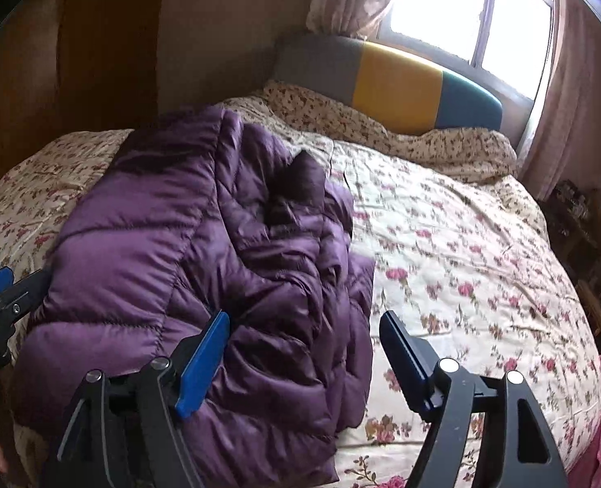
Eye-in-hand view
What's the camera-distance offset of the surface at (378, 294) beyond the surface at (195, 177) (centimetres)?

9.4

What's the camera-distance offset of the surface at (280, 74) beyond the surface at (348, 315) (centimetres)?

73.8

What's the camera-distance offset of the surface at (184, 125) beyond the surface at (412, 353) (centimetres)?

9.7

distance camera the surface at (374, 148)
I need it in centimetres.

91.6

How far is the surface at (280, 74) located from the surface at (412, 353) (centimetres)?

111.9

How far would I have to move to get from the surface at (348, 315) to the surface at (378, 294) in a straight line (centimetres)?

9.6

